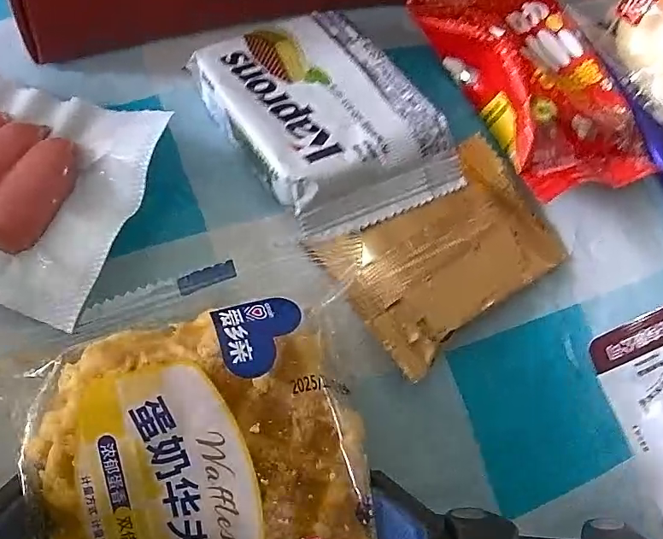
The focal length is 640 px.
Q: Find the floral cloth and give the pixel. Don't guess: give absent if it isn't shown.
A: absent
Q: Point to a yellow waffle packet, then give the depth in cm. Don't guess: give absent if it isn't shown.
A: x=196, y=484, 11.4 cm
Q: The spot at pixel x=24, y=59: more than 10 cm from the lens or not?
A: Yes
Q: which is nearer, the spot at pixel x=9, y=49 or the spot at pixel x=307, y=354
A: Looks like the spot at pixel x=307, y=354.
